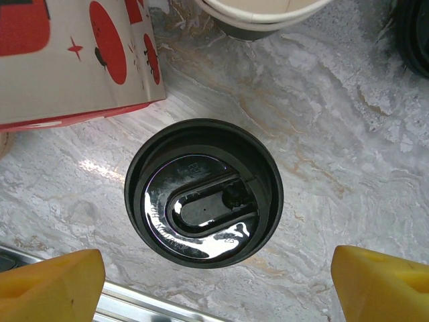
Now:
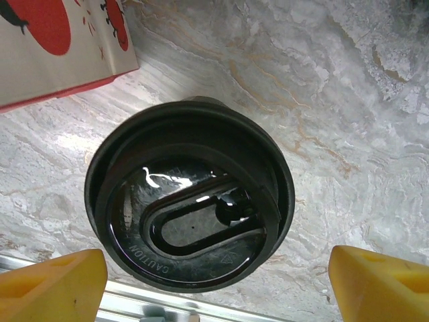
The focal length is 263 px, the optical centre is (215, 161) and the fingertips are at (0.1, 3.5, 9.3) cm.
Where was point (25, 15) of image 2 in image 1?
[106, 59]
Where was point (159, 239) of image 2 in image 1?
[178, 219]
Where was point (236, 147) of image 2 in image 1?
[238, 150]
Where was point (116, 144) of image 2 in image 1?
[149, 150]
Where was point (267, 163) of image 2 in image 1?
[263, 167]
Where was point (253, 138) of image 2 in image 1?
[252, 146]
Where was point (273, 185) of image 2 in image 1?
[266, 183]
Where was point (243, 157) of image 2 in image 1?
[243, 158]
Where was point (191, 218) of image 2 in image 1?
[204, 202]
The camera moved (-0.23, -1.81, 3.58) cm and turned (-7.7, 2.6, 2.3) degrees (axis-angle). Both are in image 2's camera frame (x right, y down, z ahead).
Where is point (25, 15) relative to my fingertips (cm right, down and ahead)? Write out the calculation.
Same point in image 1: (106, 59)
Lens distortion: small
With the camera's turn undone = (106, 59) rotated by (7.7, -2.6, -2.3) degrees = (79, 18)
Parallax in x = 79 − 25 = 54 px
Pixels from centre = 79 − 215 = -136 px
Depth = (focal length × move right − pixels from centre × move ahead) / parallax = (263 × (-0.23) − (-136) × 3.58) / 54 = (-60.49 − (-486.88)) / 54 = 426.39 / 54 = 7.9 cm
Right of the camera = (x − centre x) × depth / focal length = (25 − 215) × 7.9 / 263 = -5.7 cm
Down from the camera = (y − centre y) × depth / focal length = (15 − 161) × 7.9 / 263 = -4.4 cm
Offset = (right, down, depth) − fingertips = (-5.7, -4.4, 7.9) − (0.1, 3.5, 9.3) = (-5.8, -7.9, -1.4) cm
Between the fingers? no
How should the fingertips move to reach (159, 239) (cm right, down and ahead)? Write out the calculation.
Same point in image 1: (178, 219)
Lens distortion: small
With the camera's turn undone = (178, 219) rotated by (7.7, -2.6, -2.3) degrees = (168, 185)
Parallax in y = 185 − 239 = -54 px
Pixels from centre = 185 − 161 = 24 px
Depth = (focal length × move down − pixels from centre × move ahead) / parallax = (263 × (-1.81) − 24 × 3.58) / (-54) = (-476.03 − 85.92) / (-54) = -561.95 / (-54) = 10.4 cm
Right of the camera = (x − centre x) × depth / focal length = (159 − 215) × 10.4 / 263 = -2.2 cm
Down from the camera = (y − centre y) × depth / focal length = (239 − 161) × 10.4 / 263 = 3.1 cm
Offset = (right, down, depth) − fingertips = (-2.2, 3.1, 10.4) − (0.1, 3.5, 9.3) = (-2.3, -0.4, 1.1) cm
Between the fingers? maybe
